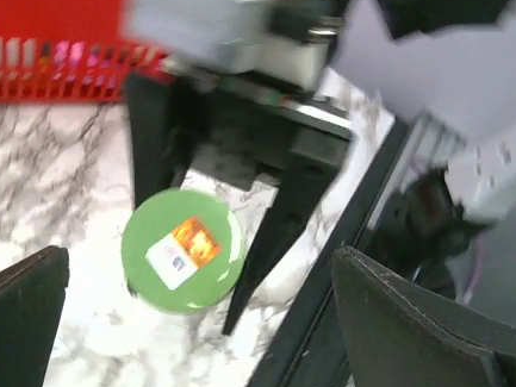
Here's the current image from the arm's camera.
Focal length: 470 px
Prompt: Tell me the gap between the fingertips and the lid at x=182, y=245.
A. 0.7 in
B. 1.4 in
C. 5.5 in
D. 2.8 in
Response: B. 1.4 in

